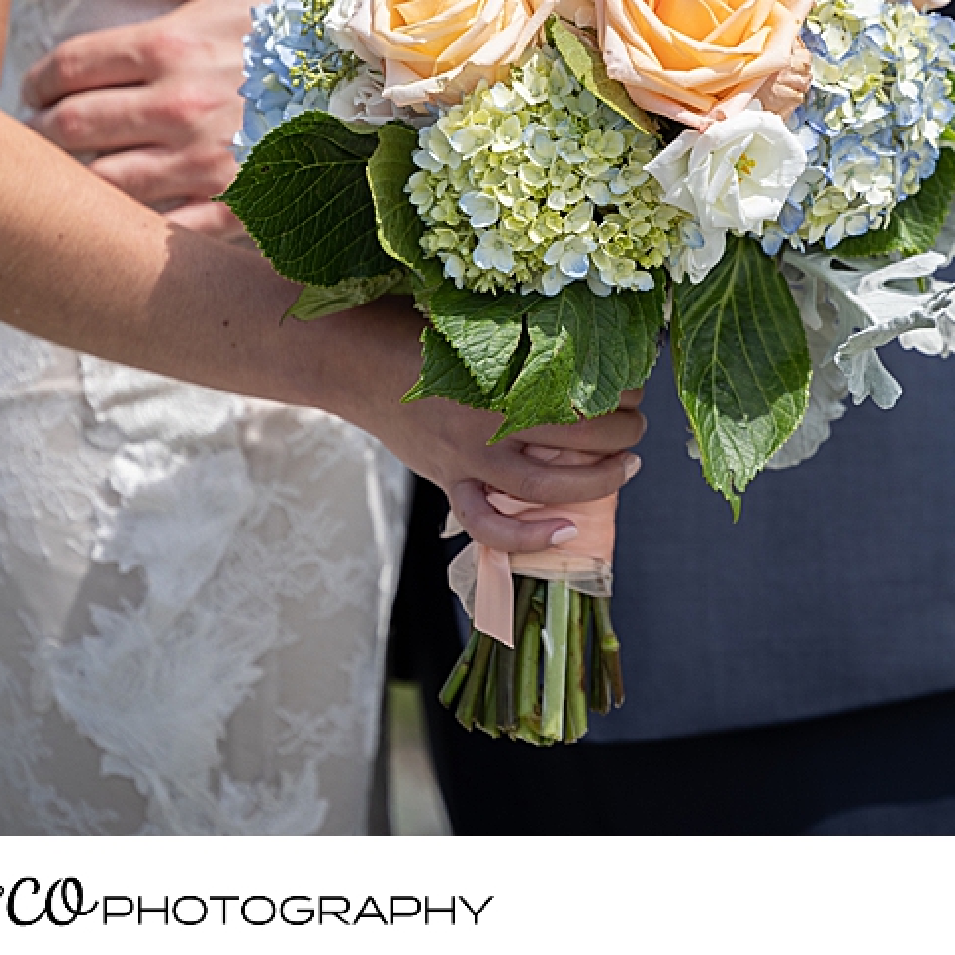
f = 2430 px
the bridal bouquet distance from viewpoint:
0.934 metres
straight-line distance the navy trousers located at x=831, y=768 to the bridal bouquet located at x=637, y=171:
0.392 metres
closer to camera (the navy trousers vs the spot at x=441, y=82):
the spot at x=441, y=82
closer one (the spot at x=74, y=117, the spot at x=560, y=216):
the spot at x=560, y=216
